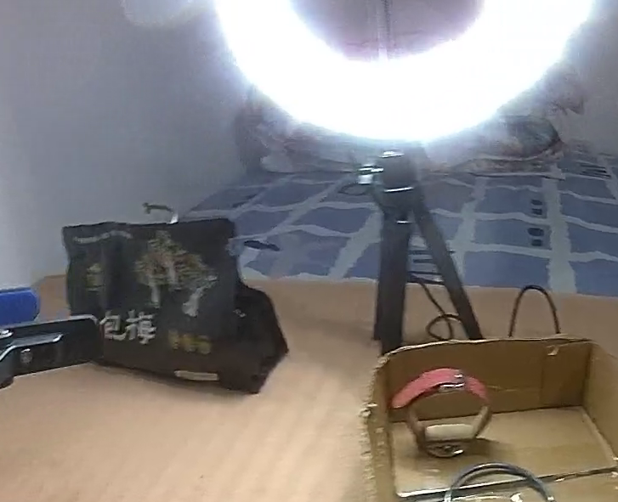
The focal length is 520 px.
State how much farther from the camera the point at [292, 189] is than the point at [181, 314].
Options: 19 centimeters | 36 centimeters | 66 centimeters

66 centimeters

Tell which is farther away: the point at [110, 64] or the point at [444, 353].
Options: the point at [110, 64] | the point at [444, 353]

the point at [110, 64]

Judging by depth only, is the point at [613, 363] nearer to the viewer than the point at [335, 349]?
Options: No | Yes

Yes

What's the camera's distance to the point at [83, 111]?
Options: 398 centimeters | 38 centimeters | 83 centimeters | 182 centimeters

83 centimeters

What's the length of the vector from the point at [181, 314] to the point at [83, 111]?
Options: 37 centimeters | 57 centimeters

57 centimeters

